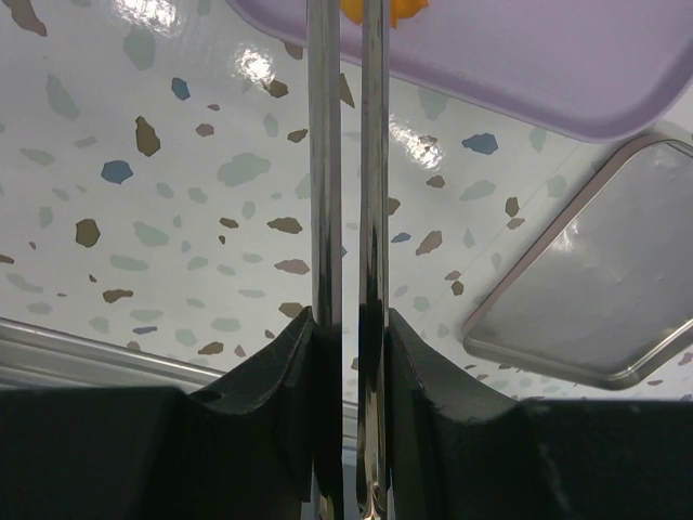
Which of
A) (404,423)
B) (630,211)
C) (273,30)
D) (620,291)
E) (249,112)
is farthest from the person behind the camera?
(620,291)

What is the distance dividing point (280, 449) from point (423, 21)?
7.16 inches

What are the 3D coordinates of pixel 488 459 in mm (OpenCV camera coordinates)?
(15, 21, 46)

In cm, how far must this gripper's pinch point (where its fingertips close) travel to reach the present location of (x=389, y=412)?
3.9

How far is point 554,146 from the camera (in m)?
0.226

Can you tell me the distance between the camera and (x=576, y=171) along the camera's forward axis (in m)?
0.238

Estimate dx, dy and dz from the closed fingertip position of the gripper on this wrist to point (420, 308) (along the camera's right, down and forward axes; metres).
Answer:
(0.047, 0.011, 0.148)

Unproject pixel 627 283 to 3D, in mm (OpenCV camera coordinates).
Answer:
(195, 12, 301)

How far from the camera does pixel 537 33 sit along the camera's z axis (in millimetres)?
189

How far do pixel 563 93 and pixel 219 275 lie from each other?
0.214m

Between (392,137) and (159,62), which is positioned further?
(392,137)

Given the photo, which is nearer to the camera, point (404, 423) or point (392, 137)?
point (404, 423)

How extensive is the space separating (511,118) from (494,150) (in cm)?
1.8

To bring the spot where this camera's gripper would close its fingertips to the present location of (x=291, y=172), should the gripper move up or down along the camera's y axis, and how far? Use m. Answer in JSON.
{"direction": "up", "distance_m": 0.067}

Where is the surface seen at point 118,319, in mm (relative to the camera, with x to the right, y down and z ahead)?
(-155, 34, 277)

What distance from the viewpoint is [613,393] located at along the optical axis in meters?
0.389

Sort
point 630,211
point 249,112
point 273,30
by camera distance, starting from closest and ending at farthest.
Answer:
point 273,30, point 249,112, point 630,211

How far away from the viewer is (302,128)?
208 millimetres

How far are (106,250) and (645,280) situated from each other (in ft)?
1.165

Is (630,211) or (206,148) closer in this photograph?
(206,148)

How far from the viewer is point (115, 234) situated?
23.5 centimetres

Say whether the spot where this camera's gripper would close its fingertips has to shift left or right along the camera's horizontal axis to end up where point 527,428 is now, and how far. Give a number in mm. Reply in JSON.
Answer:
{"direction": "right", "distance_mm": 16}

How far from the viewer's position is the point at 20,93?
18.5 cm

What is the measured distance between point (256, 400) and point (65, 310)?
258 mm

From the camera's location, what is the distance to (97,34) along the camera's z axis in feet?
0.569

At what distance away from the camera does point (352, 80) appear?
0.642ft

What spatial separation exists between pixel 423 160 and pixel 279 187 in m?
0.078
